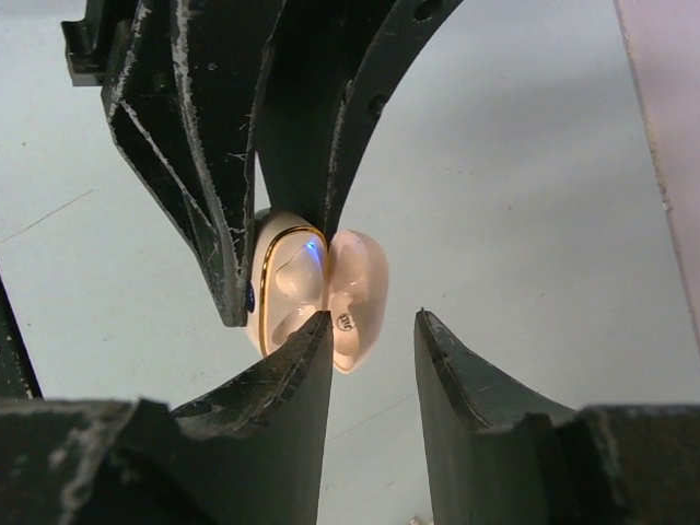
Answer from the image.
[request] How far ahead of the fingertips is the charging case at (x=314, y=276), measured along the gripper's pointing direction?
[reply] 0.7 cm
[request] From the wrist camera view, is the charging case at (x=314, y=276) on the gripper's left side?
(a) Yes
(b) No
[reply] (a)
